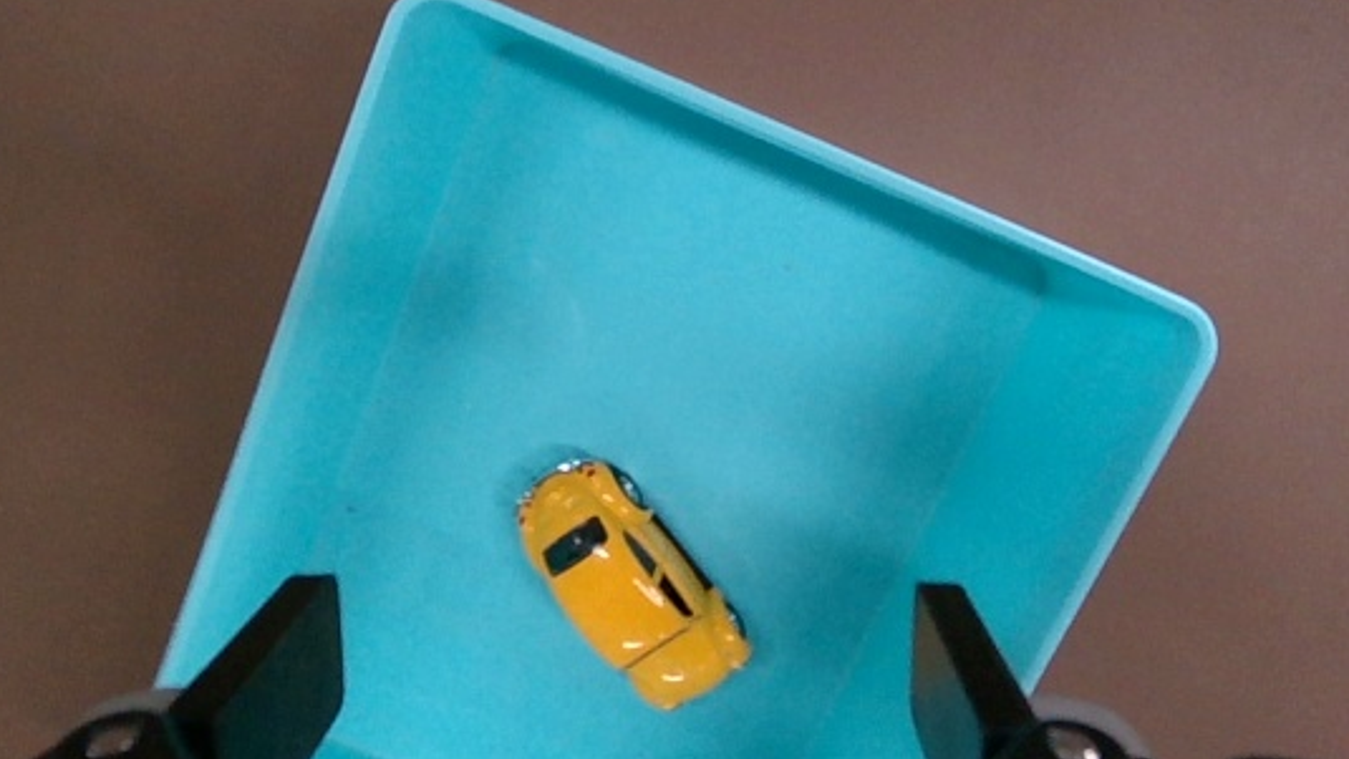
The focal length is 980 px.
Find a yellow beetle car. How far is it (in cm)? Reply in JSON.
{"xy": [624, 578], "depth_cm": 35.4}
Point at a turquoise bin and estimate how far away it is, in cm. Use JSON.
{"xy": [871, 389], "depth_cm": 37.3}
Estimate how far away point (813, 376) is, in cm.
37.2
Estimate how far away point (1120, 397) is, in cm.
29.6
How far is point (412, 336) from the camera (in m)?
0.370
